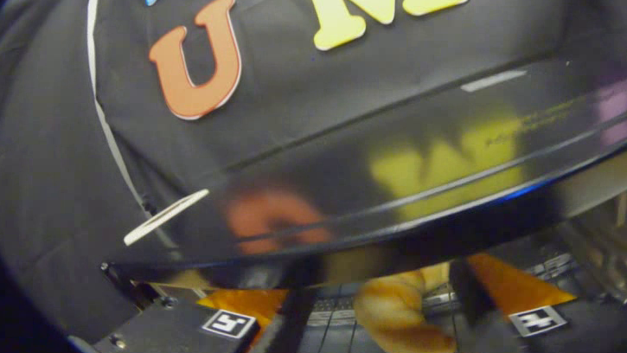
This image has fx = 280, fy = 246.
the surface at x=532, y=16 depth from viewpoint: 346 mm.
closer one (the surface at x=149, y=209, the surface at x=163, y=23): The surface at x=163, y=23.
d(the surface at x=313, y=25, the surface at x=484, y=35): 356 mm.
